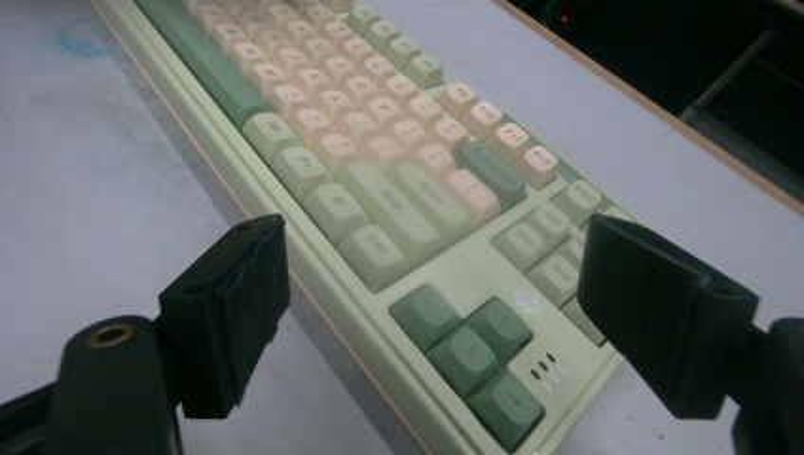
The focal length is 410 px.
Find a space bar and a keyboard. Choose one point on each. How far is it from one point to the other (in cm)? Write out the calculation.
Space bar: at (230, 90), depth ≈ 18.1 cm
Keyboard: at (433, 203), depth ≈ 16.9 cm
Gap across the image ≈ 10.2 cm
Depth gap = 18.1 - 16.9 = 1.2 cm
Total distance = sqrt(gap across the image^2 + depth gap^2) = sqrt(10.2^2 + 1.2^2) = 10.3 cm
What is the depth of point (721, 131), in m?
1.364
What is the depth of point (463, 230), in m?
0.168
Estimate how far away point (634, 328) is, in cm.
8.1
